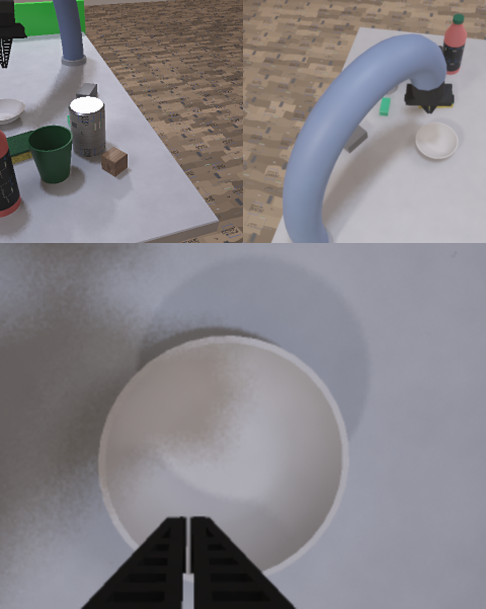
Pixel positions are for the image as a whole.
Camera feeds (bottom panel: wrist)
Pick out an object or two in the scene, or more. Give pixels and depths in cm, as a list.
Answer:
- bowl [226, 449]: 27.7 cm

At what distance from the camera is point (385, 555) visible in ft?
1.003

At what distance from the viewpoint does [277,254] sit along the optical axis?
0.270 meters

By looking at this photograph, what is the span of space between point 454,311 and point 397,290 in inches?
1.26

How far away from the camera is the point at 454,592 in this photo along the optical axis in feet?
1.039

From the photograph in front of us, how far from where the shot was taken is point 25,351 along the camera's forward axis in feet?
0.839

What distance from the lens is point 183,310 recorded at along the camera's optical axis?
0.873 ft

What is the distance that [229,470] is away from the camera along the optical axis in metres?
0.279

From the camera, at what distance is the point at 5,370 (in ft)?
0.838

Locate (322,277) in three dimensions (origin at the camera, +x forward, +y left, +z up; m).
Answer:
(0.276, -0.038, 0.072)

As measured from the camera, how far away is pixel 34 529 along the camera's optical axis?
0.886 feet

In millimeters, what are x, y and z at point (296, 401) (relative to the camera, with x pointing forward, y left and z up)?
(269, -25, 12)
